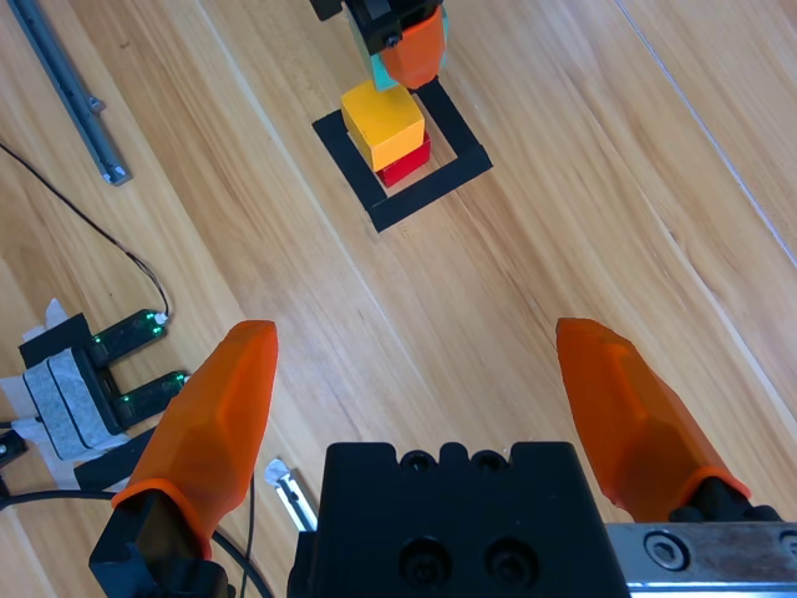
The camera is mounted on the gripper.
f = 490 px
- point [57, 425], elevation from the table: 0.02 m
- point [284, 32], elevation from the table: 0.00 m
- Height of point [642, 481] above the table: 0.26 m
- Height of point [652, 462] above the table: 0.26 m
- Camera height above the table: 0.37 m
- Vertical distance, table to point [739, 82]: 0.00 m
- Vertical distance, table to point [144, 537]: 0.29 m
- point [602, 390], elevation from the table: 0.25 m
